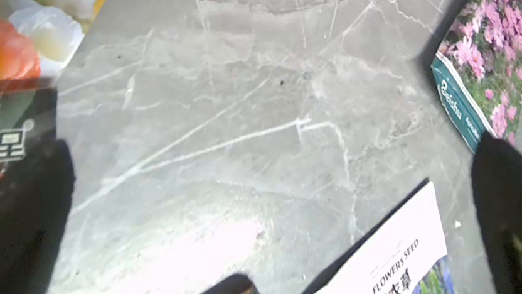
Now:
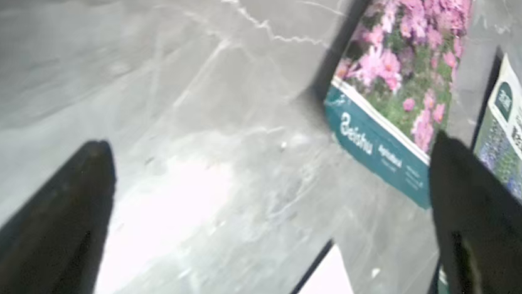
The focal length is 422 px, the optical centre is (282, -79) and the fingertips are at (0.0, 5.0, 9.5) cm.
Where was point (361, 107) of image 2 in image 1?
[455, 80]
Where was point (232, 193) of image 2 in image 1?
[369, 107]
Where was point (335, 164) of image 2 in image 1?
[433, 122]
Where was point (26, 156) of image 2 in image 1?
[275, 32]
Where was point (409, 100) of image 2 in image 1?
[489, 91]
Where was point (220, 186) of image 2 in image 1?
[363, 98]
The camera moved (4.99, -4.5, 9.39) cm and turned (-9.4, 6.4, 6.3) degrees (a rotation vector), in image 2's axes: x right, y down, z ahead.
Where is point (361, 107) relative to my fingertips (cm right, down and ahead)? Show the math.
Match in image 1: (455, 80)
Lens distortion: small
Without the rotation = (455, 80) rotated by (9.4, -6.4, -6.3) degrees = (407, -15)
Disparity in y = -15 - 107 = -122 px
Pixels from centre = -15 - (-79) = 64 px
Depth = (focal length * move down - pixels from centre * move ahead) / disparity = (422 * (-4.5) - 64 * 9.39) / (-122) = (-1899 - 600.96) / (-122) = -2499.96 / (-122) = 20.5 cm
Right of the camera ~ 3.9 cm
Down from the camera ~ 8.5 cm
Offset = (right, down, depth) - fingertips = (3.9, 8.5, 20.5) - (0.0, 5.0, 9.5) = (3.9, 3.5, 11.0) cm
Is that point where the fingertips would close? no
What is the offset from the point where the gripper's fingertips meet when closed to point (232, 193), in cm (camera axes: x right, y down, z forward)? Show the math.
Match in image 1: (369, 107)
Lens distortion: small
Without the rotation = (369, 107) rotated by (9.4, -6.4, -6.3) degrees = (332, 20)
Disparity in y = 20 - 193 = -173 px
Pixels from centre = 20 - (-79) = 99 px
Depth = (focal length * move down - pixels from centre * move ahead) / disparity = (422 * (-4.5) - 99 * 9.39) / (-173) = (-1899 - 929.61) / (-173) = -2828.61 / (-173) = 16.4 cm
Right of the camera ~ -1.9 cm
Down from the camera ~ 9.9 cm
Offset = (right, down, depth) - fingertips = (-1.9, 9.9, 16.4) - (0.0, 5.0, 9.5) = (-1.9, 4.9, 6.9) cm
Is that point where the fingertips would close? no
